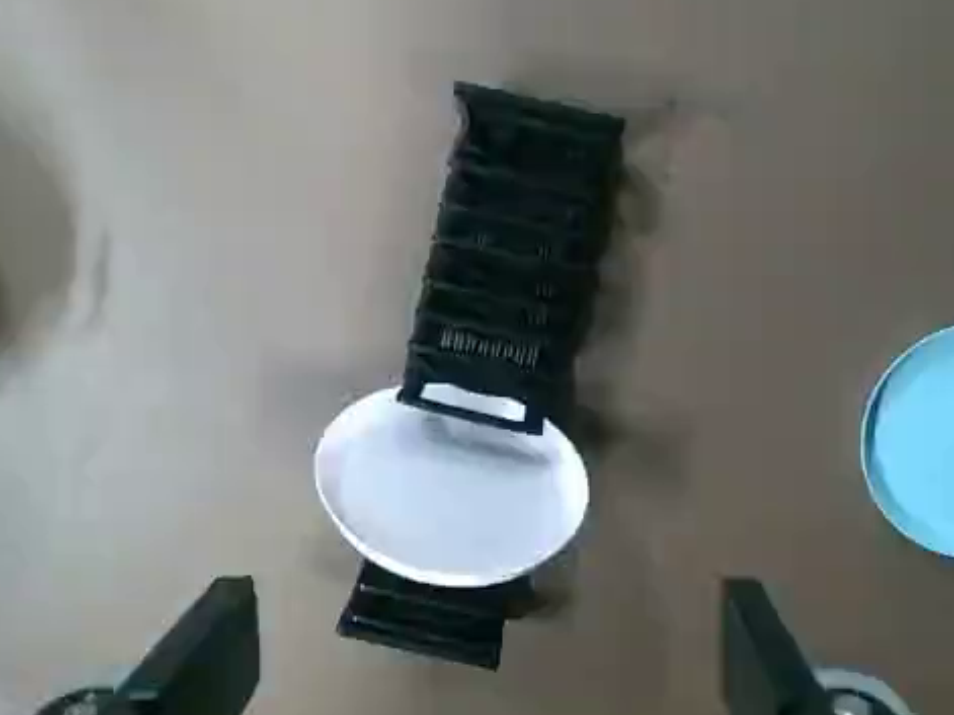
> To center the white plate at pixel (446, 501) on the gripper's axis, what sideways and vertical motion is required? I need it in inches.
Left: 2.1 in, then down: 4.6 in
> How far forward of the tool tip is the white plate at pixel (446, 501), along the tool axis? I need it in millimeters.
366 mm
